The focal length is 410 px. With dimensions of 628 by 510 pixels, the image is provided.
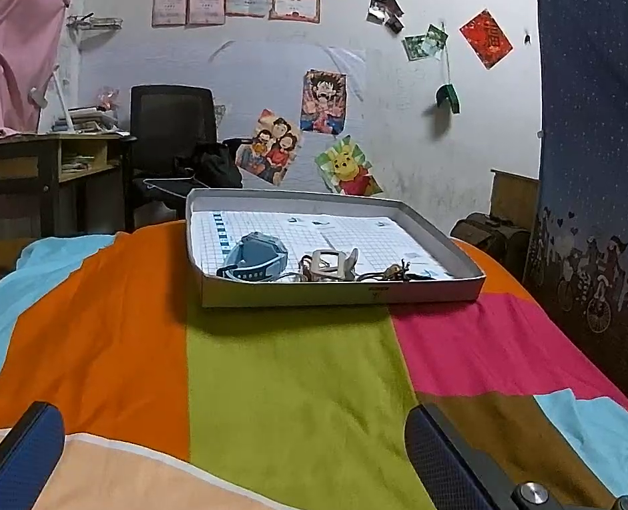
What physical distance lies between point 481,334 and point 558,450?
17.2cm

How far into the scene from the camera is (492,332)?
449mm

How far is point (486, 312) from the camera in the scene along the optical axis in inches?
18.92

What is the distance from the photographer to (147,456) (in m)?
0.24

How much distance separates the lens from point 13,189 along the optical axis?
988mm

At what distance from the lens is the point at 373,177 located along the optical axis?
243.3 cm

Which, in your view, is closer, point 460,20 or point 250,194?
point 250,194

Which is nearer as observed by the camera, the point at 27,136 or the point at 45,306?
the point at 45,306

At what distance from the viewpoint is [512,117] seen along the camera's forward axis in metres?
2.49

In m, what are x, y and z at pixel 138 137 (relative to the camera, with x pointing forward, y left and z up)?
(1.823, 0.834, 0.595)

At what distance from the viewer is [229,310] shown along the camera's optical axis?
0.41 m

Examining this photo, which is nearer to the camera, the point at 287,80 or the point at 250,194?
the point at 250,194

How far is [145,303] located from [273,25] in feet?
7.16

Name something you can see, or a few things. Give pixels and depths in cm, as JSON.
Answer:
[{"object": "watch", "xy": [252, 262], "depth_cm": 44.3}, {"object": "tray", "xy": [342, 295], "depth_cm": 41.9}]

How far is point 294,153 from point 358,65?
2.203ft

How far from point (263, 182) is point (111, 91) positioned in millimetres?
1034

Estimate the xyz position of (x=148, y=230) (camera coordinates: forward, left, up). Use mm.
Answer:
(556, 236, 38)

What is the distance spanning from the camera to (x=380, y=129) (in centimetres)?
236.3
